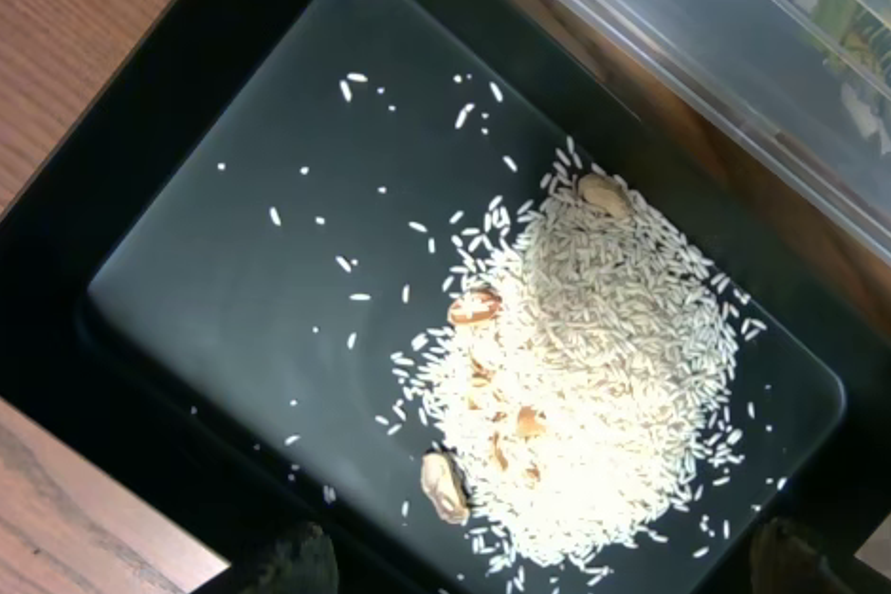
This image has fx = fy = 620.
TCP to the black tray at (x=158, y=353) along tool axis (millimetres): 124
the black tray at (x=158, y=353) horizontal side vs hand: left
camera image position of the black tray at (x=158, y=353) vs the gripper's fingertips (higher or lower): higher
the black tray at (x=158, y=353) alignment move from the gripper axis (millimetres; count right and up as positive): [-137, -31]
